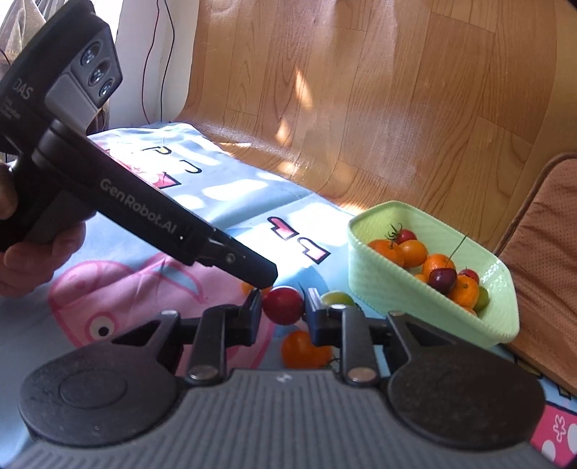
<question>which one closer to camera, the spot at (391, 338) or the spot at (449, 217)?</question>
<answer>The spot at (391, 338).</answer>
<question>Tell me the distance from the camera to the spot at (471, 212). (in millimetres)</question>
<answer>309 mm from the camera.</answer>
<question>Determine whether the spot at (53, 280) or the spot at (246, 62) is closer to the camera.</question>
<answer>It looks like the spot at (53, 280) is nearer.</answer>
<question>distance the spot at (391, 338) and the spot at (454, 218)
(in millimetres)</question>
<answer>I'd say 330 mm.</answer>
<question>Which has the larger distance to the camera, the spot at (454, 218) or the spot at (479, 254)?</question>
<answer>The more distant is the spot at (454, 218).</answer>
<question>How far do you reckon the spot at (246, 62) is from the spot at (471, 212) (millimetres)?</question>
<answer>It comes to 465 mm.</answer>
